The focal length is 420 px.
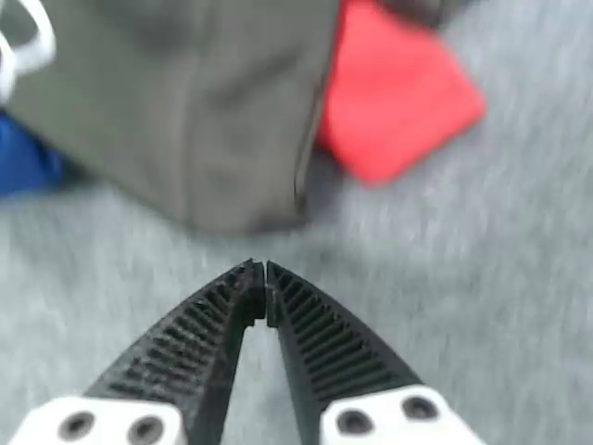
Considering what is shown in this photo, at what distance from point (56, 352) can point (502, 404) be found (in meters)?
0.153

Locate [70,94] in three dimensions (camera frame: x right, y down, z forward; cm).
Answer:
(-7.5, -4.2, 14.4)

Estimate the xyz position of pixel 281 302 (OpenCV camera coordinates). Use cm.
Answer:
(-0.3, 2.3, 11.3)

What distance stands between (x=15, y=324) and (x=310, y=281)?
0.342 ft

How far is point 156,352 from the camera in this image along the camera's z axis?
0.302 ft

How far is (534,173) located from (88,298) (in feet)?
0.554

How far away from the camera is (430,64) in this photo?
147mm

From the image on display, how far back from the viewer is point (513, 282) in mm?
151

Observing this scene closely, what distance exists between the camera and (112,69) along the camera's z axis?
0.479 feet

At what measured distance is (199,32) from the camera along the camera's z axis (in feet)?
0.463

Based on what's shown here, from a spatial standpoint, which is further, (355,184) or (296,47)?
(355,184)

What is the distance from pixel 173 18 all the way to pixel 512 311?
156 mm

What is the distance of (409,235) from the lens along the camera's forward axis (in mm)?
154

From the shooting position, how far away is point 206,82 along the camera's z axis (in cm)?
13.7

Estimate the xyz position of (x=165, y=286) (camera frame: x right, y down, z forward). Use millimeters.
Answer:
(-45, 24, 150)

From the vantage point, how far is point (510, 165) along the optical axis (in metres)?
0.159

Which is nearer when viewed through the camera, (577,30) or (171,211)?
(171,211)

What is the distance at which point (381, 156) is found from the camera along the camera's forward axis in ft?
0.469

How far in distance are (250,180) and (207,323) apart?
0.153 ft

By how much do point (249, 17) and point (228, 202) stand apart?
0.062 m

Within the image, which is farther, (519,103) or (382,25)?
(519,103)
